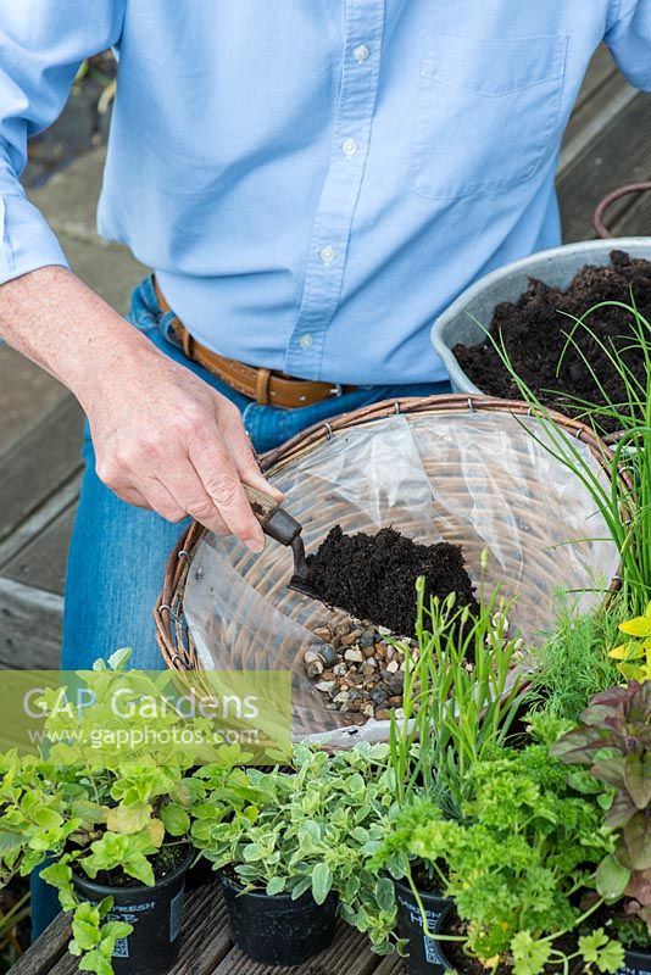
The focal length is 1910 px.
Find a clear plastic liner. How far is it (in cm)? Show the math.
Position in the image: (426, 506)
Opposite edges: (188, 619), (597, 466)
Span in the image = √((597 − 188)² + (619 − 466)²) = 437 px
Physical span ≈ 37.6 cm
Distance from the camera = focal length × physical span ÷ span in the image = 1910 × 37.6 ÷ 437 = 164.3 cm
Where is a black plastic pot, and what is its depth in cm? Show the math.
Position in the image: (278, 924)
Opposite edges: (228, 913), (333, 936)
Span in the image = √((333 − 228)² + (936 − 913)²) = 107 px
Physical span ≈ 7.7 cm
Distance from the camera = focal length × physical span ÷ span in the image = 1910 × 7.7 ÷ 107 = 137.4 cm
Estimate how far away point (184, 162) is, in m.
1.761
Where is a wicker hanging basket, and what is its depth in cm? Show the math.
Position in the image: (448, 490)
Opposite edges: (162, 589), (608, 453)
Span in the image = √((608 − 162)² + (589 − 453)²) = 466 px
Physical span ≈ 39.6 cm
Distance from the camera = focal length × physical span ÷ span in the image = 1910 × 39.6 ÷ 466 = 162.3 cm
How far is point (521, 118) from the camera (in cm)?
175.8
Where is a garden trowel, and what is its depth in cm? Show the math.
Position in the image: (283, 535)
Opposite edges: (246, 484), (317, 599)
Span in the image = √((317 − 246)² + (599 − 484)²) = 135 px
Physical span ≈ 10.9 cm
Distance from the camera = focal length × physical span ÷ span in the image = 1910 × 10.9 ÷ 135 = 154.2 cm
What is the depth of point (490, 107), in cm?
173.4
